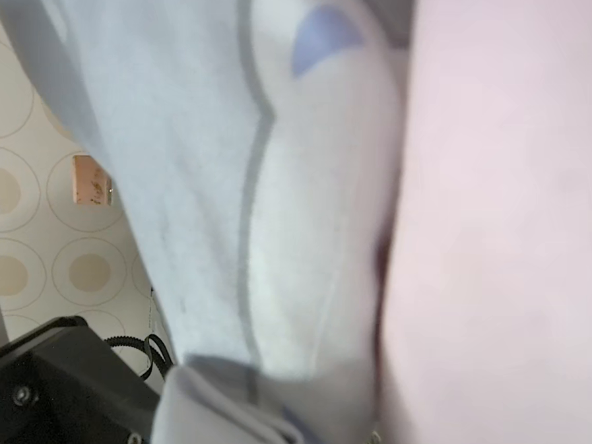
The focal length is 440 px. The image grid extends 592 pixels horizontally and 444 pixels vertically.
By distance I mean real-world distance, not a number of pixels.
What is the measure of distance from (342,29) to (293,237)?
23 mm

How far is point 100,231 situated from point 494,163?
1.864ft

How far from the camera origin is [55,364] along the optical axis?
129mm

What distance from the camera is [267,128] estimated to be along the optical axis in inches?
2.26

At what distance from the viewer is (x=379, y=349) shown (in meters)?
0.07

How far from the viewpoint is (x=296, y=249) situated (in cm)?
6.2

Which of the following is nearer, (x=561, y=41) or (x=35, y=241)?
(x=561, y=41)

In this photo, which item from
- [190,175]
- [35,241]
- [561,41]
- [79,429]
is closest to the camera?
[561,41]

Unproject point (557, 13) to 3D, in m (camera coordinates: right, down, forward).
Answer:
(0.022, -0.017, 0.046)

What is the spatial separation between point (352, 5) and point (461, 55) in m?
0.01

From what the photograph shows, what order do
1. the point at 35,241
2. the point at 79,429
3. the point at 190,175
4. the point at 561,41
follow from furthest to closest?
the point at 35,241 → the point at 79,429 → the point at 190,175 → the point at 561,41

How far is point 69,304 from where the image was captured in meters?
0.55

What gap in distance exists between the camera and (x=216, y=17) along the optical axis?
5.7cm

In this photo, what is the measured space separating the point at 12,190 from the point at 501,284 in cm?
55.7

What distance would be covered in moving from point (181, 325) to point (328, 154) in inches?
1.65

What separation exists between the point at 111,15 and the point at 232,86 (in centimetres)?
2.7

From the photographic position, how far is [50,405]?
5.16 inches

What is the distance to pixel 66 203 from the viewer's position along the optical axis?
0.51 meters

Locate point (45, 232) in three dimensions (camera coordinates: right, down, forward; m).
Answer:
(-0.312, 0.012, 0.512)

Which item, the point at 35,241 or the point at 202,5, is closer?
the point at 202,5

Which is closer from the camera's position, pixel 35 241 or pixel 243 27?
pixel 243 27

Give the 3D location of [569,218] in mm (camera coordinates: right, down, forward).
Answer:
(24, 0, 46)

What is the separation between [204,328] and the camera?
75 millimetres
